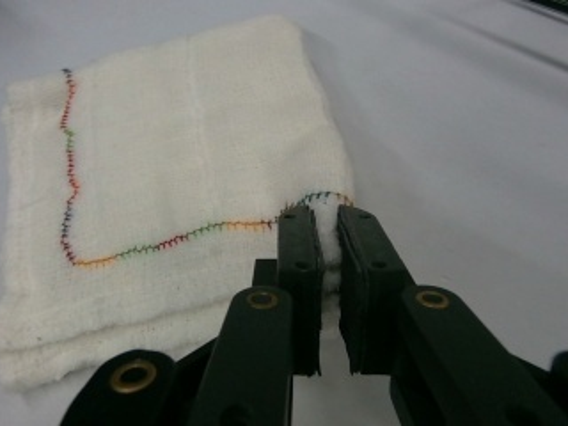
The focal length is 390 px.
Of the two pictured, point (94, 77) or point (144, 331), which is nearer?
point (144, 331)

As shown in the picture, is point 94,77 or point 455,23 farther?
point 94,77

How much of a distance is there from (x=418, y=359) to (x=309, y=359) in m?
0.02

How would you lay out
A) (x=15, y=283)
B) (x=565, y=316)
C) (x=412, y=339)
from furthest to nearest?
1. (x=15, y=283)
2. (x=565, y=316)
3. (x=412, y=339)

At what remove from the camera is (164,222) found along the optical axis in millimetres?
133

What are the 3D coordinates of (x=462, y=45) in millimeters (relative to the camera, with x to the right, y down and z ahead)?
(74, -69, 157)

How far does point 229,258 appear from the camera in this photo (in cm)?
11.7

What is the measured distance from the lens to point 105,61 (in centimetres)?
18.8

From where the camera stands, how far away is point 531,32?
152 mm

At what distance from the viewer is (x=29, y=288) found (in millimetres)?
140

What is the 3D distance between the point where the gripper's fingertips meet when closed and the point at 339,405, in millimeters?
53

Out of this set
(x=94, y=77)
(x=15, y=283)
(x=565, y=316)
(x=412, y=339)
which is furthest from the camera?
(x=94, y=77)

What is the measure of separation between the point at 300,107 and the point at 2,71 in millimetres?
188

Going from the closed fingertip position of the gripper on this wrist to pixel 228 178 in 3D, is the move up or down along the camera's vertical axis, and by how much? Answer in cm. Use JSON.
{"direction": "up", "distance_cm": 1.8}

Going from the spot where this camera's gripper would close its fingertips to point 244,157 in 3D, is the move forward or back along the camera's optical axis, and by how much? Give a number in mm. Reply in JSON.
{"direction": "forward", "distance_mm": 20}

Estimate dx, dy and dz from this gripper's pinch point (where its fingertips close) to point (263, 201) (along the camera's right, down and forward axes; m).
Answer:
(-0.017, -0.010, 0.008)

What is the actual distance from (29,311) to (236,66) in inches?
4.76

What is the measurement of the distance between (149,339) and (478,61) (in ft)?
0.52

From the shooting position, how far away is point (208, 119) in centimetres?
15.2

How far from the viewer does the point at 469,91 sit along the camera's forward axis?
148 millimetres

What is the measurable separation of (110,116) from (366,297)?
146 mm

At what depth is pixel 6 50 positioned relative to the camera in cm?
22.5

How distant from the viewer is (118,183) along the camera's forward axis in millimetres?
152

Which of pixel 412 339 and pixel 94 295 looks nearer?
pixel 412 339

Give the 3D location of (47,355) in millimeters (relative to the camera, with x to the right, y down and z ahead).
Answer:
(-74, 45, 120)

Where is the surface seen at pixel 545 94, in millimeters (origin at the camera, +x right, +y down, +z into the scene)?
(98, -44, 141)

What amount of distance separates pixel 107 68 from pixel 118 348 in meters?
0.13
